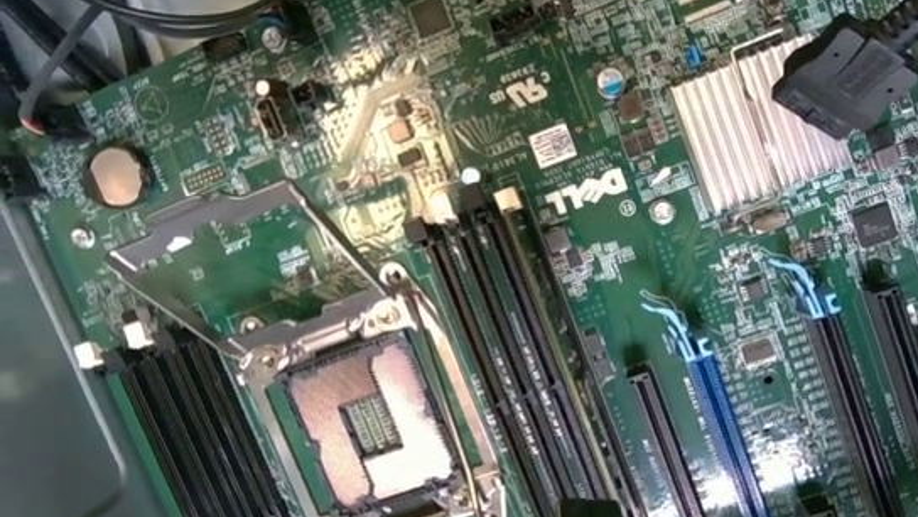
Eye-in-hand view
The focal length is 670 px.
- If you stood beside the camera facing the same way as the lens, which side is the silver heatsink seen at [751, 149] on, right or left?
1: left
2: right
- 2: right
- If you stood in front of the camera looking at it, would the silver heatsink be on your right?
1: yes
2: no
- 2: no
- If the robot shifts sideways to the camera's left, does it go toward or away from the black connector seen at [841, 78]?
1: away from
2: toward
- 1: away from
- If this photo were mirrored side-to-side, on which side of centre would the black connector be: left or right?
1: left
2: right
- 1: left
